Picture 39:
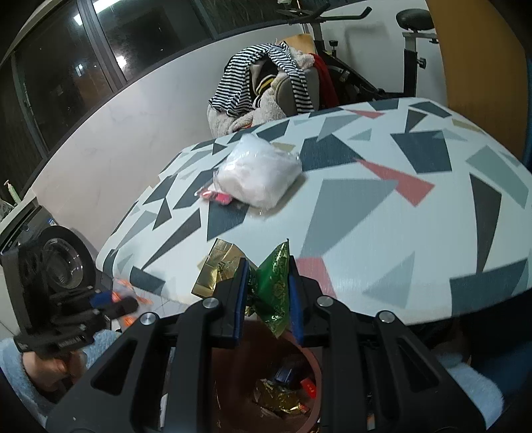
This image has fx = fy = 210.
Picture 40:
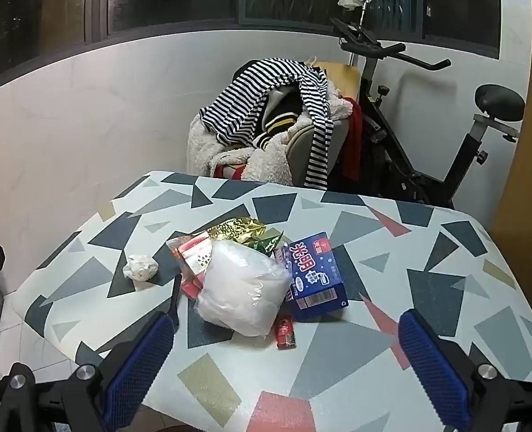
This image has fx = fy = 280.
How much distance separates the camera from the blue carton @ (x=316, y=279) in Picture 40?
Approximately 13.9 in.
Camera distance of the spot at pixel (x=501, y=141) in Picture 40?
Roughly 33.0 in.
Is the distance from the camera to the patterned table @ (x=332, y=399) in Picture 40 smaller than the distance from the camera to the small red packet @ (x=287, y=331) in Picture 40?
yes
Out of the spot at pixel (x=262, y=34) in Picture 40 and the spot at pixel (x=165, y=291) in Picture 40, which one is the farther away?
It would be the spot at pixel (x=262, y=34) in Picture 40.
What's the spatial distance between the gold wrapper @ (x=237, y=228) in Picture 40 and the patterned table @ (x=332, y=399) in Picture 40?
12.3 in or so.
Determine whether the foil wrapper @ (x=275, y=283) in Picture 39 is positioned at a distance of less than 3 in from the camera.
no
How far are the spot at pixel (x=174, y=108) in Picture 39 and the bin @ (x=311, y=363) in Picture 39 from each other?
Roughly 52.2 in in a straight line.
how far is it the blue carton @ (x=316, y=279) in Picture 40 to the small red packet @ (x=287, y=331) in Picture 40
That's roughly 3.1 in.
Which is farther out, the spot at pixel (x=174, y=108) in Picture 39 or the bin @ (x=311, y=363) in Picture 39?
The spot at pixel (x=174, y=108) in Picture 39 is further.
